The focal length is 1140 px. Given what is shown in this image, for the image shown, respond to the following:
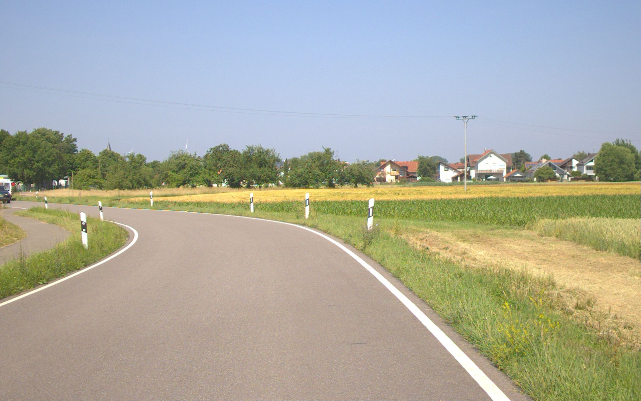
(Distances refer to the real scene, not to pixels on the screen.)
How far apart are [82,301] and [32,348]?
4.76 m

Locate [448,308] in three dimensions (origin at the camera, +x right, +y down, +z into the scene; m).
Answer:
(1.45, 1.24, 12.76)

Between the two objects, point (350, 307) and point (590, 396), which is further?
point (350, 307)

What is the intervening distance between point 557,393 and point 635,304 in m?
10.9

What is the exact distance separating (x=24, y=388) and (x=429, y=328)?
4217 mm

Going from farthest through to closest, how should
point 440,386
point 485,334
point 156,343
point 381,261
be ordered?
point 381,261
point 156,343
point 485,334
point 440,386

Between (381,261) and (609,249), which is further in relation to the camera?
(609,249)

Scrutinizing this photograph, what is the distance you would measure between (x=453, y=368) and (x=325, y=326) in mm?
3134

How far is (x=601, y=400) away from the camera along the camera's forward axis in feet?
23.0

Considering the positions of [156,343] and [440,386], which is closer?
[440,386]

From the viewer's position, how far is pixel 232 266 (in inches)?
852

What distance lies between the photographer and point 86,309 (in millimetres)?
14684

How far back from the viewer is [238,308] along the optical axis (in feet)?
45.7

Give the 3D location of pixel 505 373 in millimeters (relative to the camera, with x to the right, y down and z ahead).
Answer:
(1441, 1352, 8804)

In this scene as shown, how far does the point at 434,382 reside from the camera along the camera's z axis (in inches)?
330

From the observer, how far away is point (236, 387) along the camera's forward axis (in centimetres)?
859

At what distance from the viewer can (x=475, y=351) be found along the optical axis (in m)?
9.84

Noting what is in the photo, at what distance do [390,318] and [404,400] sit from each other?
185 inches

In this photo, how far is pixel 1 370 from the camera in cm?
986

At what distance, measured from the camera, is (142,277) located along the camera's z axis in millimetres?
19740

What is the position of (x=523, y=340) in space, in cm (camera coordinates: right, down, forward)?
(161, 113, 901)

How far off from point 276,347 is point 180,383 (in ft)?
6.01

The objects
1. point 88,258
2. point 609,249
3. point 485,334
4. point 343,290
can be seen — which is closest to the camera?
point 485,334
